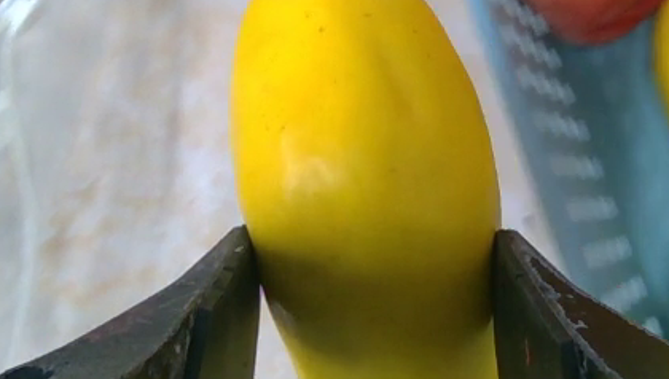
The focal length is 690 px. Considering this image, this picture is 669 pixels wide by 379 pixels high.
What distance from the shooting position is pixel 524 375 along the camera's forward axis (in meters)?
0.10

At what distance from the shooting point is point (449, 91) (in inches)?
5.04

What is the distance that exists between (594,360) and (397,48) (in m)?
0.07

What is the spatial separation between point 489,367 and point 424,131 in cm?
5.3

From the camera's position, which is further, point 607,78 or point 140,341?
point 607,78

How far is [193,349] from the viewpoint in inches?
3.54

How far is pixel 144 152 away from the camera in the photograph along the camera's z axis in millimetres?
396

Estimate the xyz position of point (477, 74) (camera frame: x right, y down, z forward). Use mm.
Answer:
(62, -50, 293)

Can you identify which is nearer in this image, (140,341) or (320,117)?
(140,341)

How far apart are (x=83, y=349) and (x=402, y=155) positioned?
0.06 metres

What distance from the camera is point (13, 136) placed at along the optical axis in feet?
1.50

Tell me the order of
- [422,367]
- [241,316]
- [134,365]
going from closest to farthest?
[134,365] → [241,316] → [422,367]

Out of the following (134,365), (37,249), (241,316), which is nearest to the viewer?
(134,365)

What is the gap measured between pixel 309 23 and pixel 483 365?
7.6 centimetres

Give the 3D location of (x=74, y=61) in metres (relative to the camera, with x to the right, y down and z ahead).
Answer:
(-0.156, -0.078, 0.429)

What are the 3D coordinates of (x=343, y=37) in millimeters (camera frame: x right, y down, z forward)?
(2, -28, 124)

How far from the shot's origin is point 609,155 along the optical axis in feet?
0.84

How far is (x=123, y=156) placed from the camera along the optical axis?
40.4 cm

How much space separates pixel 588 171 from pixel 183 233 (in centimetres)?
22.2

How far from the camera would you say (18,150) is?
453mm

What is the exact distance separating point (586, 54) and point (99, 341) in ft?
0.74

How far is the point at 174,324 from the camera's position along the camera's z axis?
0.09 meters

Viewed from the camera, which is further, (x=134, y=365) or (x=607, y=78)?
(x=607, y=78)
